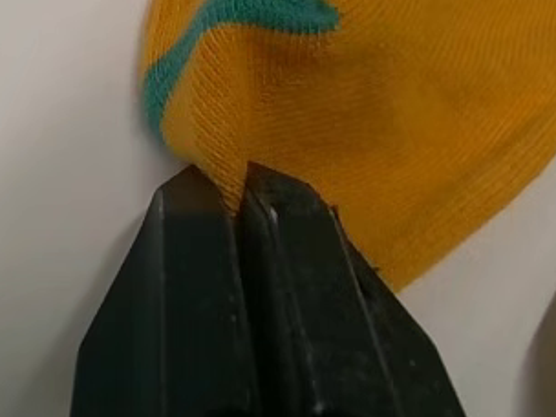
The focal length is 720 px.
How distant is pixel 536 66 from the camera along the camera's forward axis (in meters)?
0.12

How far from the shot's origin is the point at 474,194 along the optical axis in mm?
111

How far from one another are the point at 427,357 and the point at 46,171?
5.9cm

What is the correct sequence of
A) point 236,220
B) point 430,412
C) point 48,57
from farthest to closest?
1. point 48,57
2. point 236,220
3. point 430,412

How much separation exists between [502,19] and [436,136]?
0.03m

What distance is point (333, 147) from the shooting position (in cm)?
10.5

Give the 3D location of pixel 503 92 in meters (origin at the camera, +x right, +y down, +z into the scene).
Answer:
(0.035, -0.018, 0.120)

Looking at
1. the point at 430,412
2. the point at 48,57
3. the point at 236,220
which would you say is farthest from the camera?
the point at 48,57

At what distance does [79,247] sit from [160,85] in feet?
0.09

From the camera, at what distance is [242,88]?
0.311ft

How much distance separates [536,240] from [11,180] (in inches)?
3.00

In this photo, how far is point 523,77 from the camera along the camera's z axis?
0.12 meters

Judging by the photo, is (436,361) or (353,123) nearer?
(436,361)

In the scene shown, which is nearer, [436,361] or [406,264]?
[436,361]

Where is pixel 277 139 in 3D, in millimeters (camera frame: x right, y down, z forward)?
(0, -9, 100)

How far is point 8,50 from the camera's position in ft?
0.36

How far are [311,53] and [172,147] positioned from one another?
0.074 ft

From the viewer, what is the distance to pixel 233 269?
2.80 inches

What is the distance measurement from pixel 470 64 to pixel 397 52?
0.01m

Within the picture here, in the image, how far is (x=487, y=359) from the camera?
104 mm

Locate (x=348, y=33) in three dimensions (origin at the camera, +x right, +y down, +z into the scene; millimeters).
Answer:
(9, -24, 100)

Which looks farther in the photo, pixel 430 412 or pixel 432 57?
pixel 432 57

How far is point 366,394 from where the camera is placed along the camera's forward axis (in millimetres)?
63
